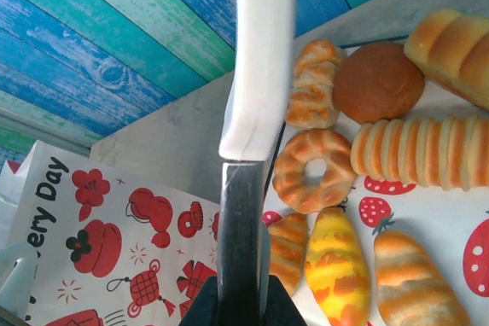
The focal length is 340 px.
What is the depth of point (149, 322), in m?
0.35
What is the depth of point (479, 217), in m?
0.29
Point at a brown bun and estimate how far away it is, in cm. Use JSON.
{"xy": [377, 79], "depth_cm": 34.3}
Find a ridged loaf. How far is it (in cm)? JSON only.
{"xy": [430, 151], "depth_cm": 29.5}
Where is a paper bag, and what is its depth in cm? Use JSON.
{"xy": [101, 267], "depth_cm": 32.7}
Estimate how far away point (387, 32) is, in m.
0.41
